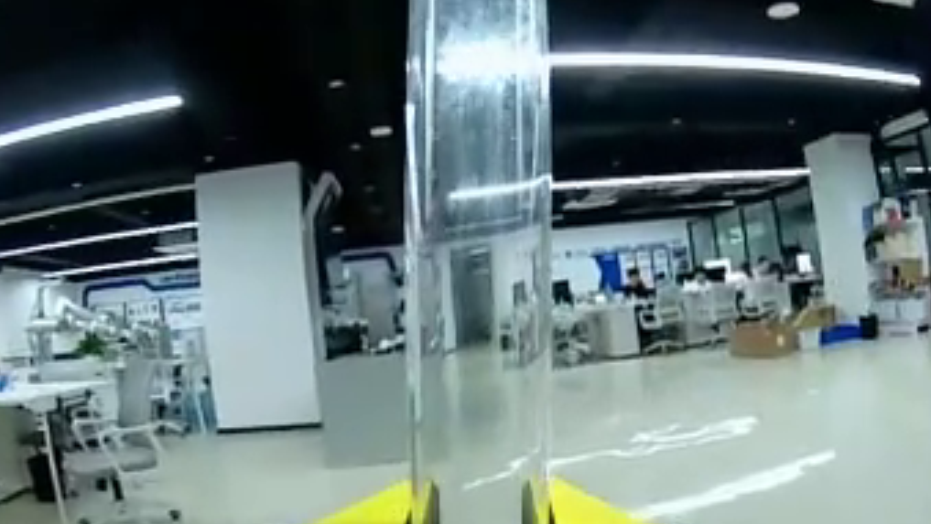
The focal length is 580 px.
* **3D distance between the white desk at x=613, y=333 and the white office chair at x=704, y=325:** 95.0 centimetres
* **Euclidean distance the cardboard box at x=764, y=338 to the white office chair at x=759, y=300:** 41.3 centimetres
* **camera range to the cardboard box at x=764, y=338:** 539.8 centimetres
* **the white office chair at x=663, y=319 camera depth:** 549.7 centimetres
